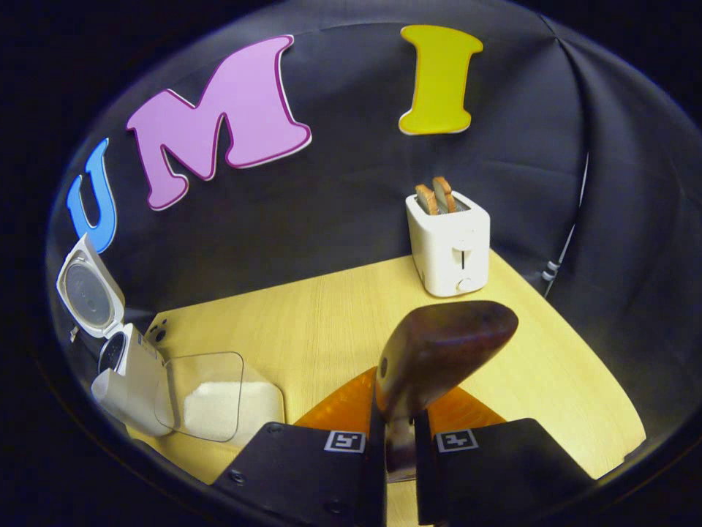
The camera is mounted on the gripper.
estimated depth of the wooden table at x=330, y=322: 42.7 cm
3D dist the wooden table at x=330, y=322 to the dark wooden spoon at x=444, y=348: 39.0 cm
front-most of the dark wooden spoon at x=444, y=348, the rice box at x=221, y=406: the dark wooden spoon
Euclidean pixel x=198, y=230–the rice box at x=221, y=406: 38.3 cm
